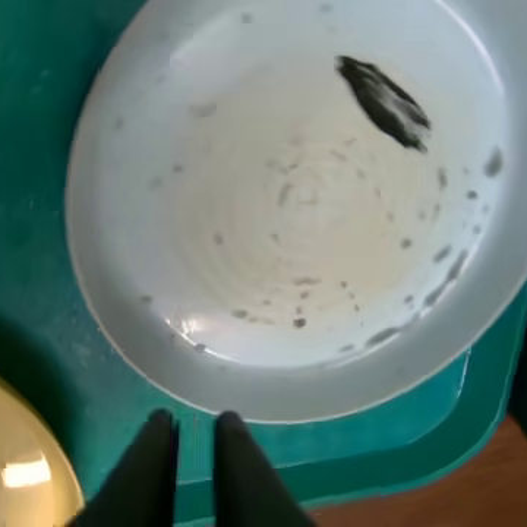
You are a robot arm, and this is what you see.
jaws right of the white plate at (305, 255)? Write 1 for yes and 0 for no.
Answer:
0
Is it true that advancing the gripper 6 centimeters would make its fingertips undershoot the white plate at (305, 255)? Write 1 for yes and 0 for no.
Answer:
1
